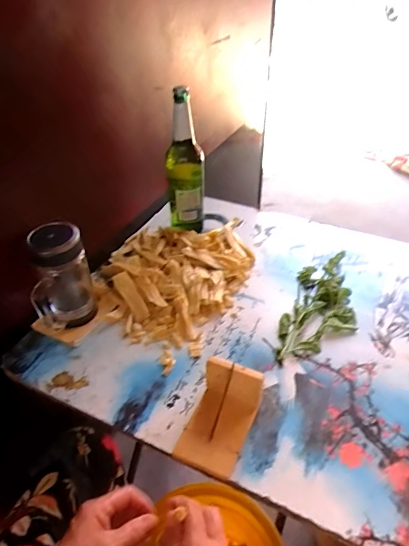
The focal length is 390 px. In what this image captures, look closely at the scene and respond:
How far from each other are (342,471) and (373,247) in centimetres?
49.0

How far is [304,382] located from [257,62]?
122.2 centimetres

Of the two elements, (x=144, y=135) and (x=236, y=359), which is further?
(x=144, y=135)

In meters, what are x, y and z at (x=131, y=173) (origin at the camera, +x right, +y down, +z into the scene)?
(-0.167, -0.226, 0.891)

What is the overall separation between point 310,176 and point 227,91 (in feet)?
3.918

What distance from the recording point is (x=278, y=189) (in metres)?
2.145

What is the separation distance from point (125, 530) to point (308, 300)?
435 mm

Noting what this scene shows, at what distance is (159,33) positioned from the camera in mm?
834

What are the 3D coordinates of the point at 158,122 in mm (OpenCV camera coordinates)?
(-108, -355, 919)

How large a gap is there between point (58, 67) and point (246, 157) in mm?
933

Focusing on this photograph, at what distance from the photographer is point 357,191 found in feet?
7.010

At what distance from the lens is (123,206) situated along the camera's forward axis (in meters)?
0.889

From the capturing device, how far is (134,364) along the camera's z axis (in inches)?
23.47

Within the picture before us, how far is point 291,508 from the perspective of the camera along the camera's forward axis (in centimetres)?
43.2

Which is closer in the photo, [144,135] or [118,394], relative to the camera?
[118,394]

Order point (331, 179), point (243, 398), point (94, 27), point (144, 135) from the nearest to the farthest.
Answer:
point (243, 398) → point (94, 27) → point (144, 135) → point (331, 179)

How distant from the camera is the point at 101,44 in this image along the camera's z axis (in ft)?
2.326

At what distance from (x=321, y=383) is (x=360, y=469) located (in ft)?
0.397

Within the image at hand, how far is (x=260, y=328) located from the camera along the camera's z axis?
638mm

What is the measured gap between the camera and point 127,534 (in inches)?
15.44

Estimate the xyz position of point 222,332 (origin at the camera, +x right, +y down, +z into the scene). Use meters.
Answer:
(0.029, 0.097, 0.639)

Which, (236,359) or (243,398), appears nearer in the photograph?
(243,398)

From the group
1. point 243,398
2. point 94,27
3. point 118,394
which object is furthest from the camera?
point 94,27
